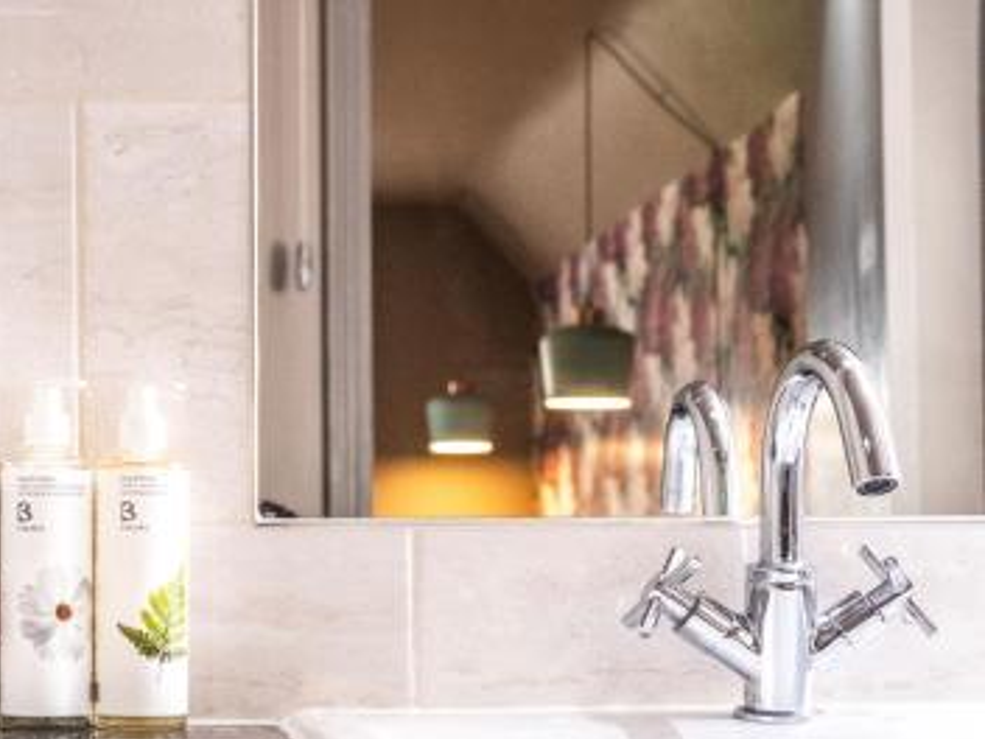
does the camera sit more than 2 m from the bottle with green fern label at (141, 578)
[A] Yes [B] No
Answer: [B] No
What distance is the spot at pixel (460, 488) from the camera at?
[A] 1.55 m [B] 0.82 m [C] 0.43 m
Answer: [A] 1.55 m
camera to the spot at pixel (435, 499) distance pls
[A] 1.55 m [B] 0.75 m
Answer: [A] 1.55 m
What distance separates the spot at pixel (15, 222) from the camera?
[A] 2.50 m [B] 4.06 m [C] 0.95 m [D] 1.54 m
Answer: [D] 1.54 m
How far away does the spot at pixel (569, 580) sit from the point where this was shot?
[A] 2.71 m [B] 1.54 m [C] 0.88 m
Answer: [B] 1.54 m
I need the actual distance from the bottle with green fern label at (141, 578) to the spot at pixel (460, 488), not the on-screen one.
[A] 0.33 m [B] 0.22 m
Answer: [B] 0.22 m
Measure how far the spot at pixel (15, 222) and the spot at pixel (569, 580) are from each other.
[A] 0.28 m [B] 0.40 m
Answer: [B] 0.40 m
